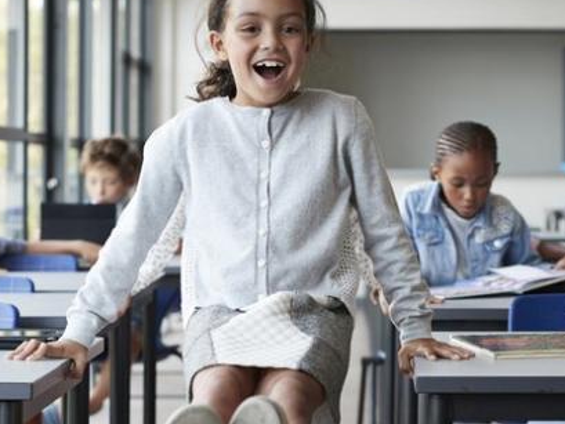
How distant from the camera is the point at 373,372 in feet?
17.0

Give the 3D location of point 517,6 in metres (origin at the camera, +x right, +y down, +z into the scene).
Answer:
(1.89, -1.66, 12.96)

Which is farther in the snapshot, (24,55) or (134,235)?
(24,55)

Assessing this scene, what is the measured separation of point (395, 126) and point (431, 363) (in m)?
11.0

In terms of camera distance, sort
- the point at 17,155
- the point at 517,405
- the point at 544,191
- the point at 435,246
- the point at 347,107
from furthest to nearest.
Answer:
the point at 544,191 > the point at 17,155 > the point at 435,246 > the point at 347,107 > the point at 517,405

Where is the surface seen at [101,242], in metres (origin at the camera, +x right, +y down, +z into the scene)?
(-0.64, 0.11, 5.65)

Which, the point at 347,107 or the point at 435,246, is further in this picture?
the point at 435,246

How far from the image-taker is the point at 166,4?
1312 centimetres

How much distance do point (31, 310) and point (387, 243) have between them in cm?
89

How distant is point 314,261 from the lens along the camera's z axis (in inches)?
105

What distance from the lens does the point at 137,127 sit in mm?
12521

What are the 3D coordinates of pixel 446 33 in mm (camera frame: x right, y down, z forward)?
(1363, -1476, 13322)

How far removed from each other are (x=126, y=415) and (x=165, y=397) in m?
3.11

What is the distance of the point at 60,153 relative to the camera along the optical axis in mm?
8263

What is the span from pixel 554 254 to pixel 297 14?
221 cm

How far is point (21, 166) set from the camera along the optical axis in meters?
7.60

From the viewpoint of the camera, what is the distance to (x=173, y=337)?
8.76 meters

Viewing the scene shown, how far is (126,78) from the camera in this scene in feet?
38.0

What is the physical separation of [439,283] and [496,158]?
51 cm

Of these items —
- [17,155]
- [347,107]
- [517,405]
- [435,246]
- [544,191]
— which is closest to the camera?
[517,405]

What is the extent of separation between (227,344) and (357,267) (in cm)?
30

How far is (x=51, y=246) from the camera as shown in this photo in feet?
16.8

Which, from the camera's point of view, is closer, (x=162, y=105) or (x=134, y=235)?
(x=134, y=235)
